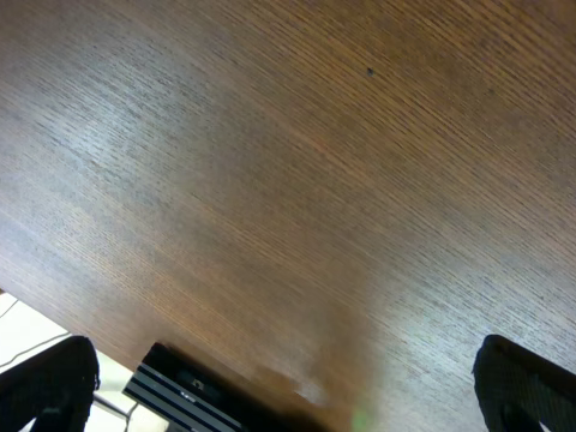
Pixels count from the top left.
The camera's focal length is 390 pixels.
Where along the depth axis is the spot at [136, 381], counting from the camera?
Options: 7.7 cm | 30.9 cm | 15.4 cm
30.9 cm
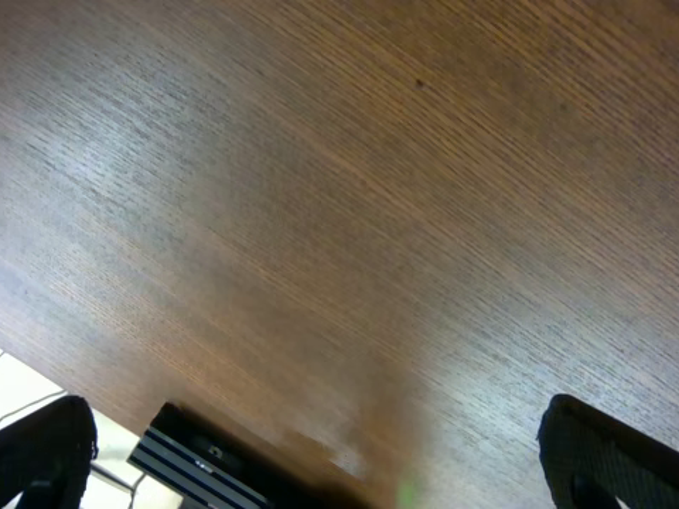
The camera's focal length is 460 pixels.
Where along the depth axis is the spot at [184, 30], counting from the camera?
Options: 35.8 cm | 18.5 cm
18.5 cm
